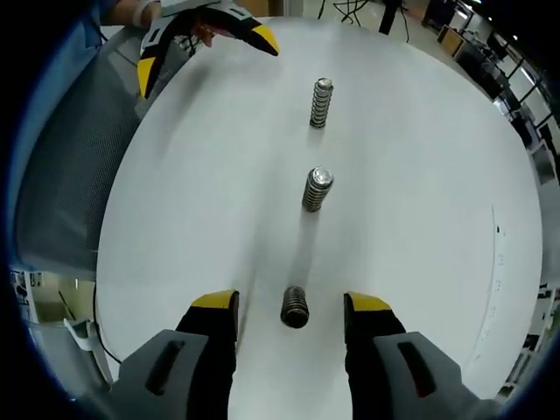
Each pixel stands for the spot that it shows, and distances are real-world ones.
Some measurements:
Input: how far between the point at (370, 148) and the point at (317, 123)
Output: 61 millimeters.
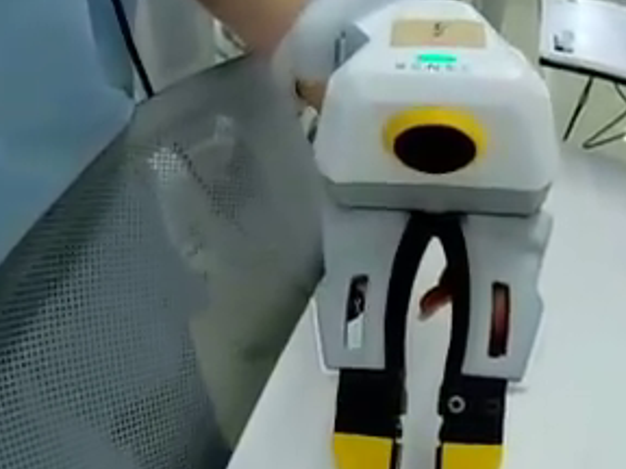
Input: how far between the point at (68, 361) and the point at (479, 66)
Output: 233 millimeters.
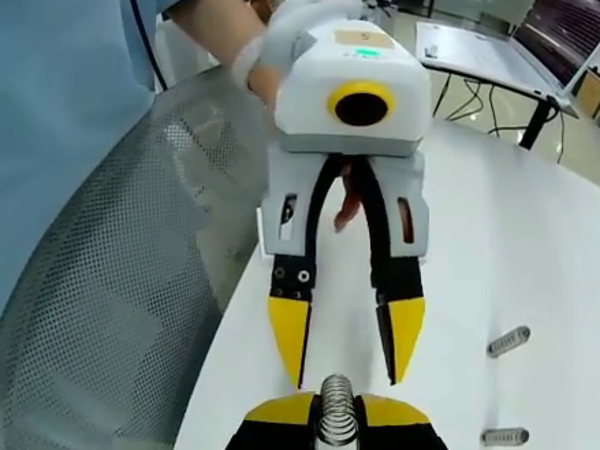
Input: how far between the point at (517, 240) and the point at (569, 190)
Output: 241 millimeters.
